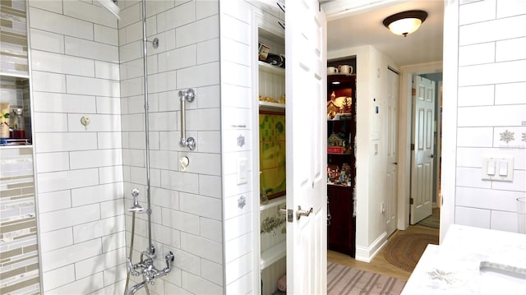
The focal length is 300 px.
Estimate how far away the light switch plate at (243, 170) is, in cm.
159.8
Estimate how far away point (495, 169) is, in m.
1.351
